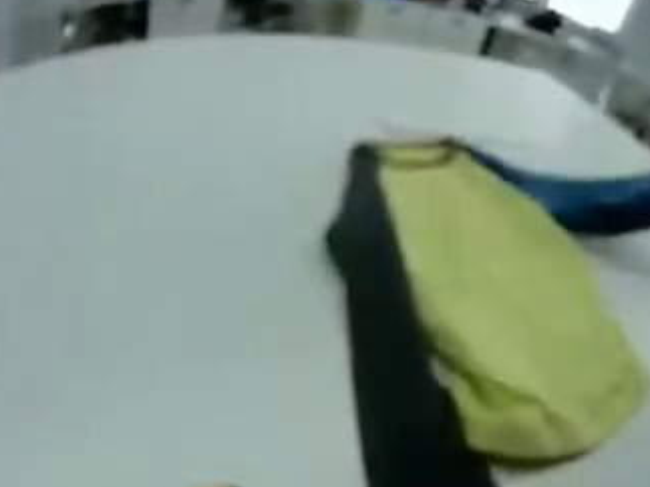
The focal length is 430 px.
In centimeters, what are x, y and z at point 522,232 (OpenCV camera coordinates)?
(21.5, -1.6, 43.7)

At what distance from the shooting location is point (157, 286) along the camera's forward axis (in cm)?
34.1

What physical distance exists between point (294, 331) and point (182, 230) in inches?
6.37

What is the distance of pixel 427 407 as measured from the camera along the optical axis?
10.20 inches

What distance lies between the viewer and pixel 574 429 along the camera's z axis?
9.31 inches

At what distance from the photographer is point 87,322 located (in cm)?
30.6

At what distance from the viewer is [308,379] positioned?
0.28 m

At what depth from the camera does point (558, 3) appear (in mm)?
4618

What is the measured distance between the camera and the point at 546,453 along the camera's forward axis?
0.23 m

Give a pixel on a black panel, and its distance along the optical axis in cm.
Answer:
(397, 387), 27.4 cm

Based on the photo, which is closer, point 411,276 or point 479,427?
point 479,427

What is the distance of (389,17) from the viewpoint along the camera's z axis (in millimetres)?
2226

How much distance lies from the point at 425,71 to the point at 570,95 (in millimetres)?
498

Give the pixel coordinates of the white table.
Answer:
(97, 284)

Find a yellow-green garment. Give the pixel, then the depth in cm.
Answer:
(520,314), 33.0 cm

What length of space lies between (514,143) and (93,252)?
2.058 feet

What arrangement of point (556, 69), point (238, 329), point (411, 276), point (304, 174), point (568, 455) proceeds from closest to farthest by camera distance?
1. point (568, 455)
2. point (238, 329)
3. point (411, 276)
4. point (304, 174)
5. point (556, 69)

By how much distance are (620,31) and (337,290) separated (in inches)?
192.99

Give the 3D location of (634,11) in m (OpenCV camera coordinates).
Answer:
(2.936, -2.687, 3.180)

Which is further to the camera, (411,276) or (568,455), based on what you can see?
(411,276)
